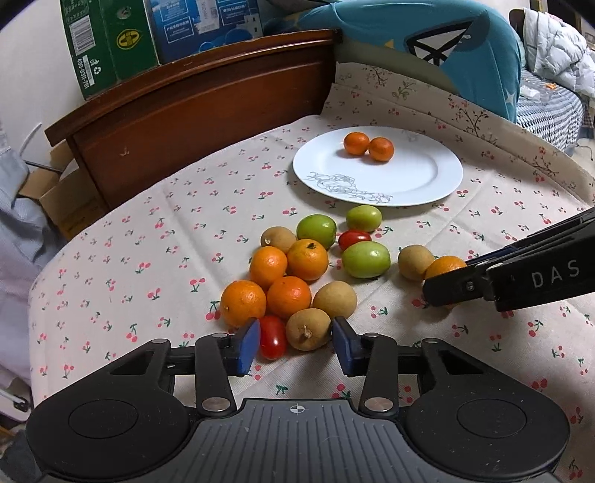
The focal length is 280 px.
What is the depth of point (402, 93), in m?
0.34
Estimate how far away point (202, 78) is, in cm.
32.6
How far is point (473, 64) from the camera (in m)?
0.23
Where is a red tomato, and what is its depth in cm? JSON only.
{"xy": [272, 337], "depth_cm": 16.5}
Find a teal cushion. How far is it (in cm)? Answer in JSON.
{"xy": [465, 48], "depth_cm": 22.2}
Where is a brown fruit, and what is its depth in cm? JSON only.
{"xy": [308, 329], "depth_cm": 15.8}
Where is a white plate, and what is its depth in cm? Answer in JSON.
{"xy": [420, 186], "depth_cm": 27.5}
